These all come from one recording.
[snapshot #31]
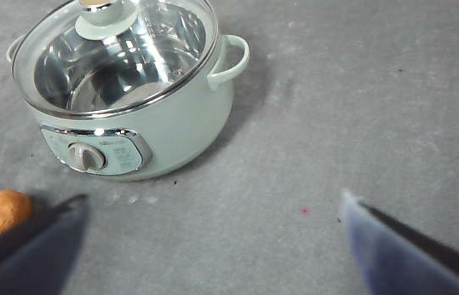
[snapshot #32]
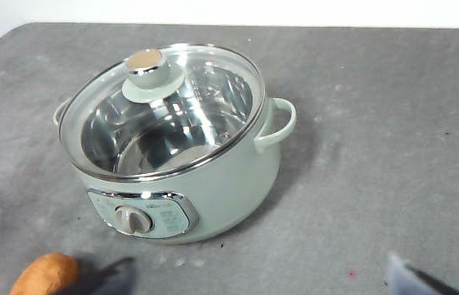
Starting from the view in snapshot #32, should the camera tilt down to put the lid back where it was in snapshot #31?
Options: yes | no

yes

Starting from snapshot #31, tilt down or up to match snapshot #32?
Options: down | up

up

